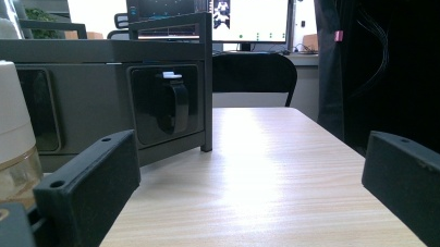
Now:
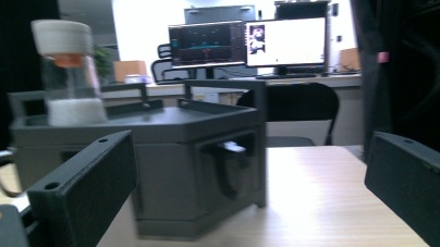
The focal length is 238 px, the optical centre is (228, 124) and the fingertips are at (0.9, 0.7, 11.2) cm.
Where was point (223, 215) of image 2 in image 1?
[163, 155]
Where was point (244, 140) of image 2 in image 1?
[185, 74]
